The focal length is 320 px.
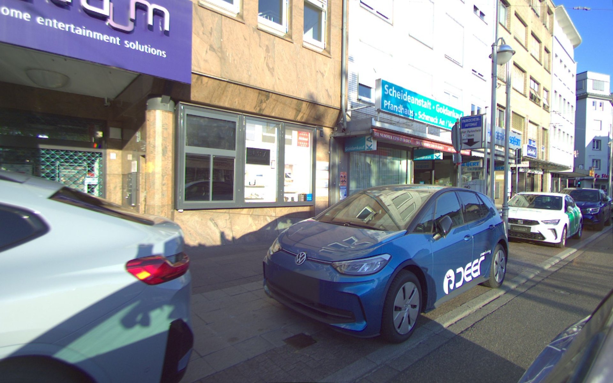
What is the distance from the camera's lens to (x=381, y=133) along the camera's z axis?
9.01m

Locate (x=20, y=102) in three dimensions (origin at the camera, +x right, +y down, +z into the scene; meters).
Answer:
(-7.05, -2.04, 7.92)

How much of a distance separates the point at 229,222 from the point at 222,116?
244 cm

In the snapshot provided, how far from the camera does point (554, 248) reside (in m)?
8.11

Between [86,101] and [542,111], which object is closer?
[86,101]

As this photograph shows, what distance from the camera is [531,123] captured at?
2304 cm

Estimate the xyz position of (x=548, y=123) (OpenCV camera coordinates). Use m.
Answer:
(19.94, -5.05, 25.73)

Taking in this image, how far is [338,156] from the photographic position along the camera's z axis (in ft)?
32.1

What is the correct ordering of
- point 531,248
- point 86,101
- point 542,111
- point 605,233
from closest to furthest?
point 531,248, point 86,101, point 605,233, point 542,111

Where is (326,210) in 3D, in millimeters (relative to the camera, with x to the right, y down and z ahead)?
(339, 312, 4532)

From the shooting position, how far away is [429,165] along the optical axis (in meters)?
16.3

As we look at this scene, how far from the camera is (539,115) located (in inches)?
950

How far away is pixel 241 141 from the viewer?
7644 millimetres

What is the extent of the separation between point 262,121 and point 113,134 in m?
4.56

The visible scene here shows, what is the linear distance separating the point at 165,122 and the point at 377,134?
5.48m

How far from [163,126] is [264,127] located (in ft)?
8.54

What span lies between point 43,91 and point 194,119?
461 cm

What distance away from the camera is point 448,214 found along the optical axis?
12.0 feet

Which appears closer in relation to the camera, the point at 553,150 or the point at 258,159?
the point at 258,159

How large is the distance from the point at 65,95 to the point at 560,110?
34099 mm

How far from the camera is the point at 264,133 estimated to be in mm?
8271

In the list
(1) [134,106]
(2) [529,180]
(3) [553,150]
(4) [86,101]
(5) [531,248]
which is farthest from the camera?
(3) [553,150]

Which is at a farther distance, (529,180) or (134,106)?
(529,180)
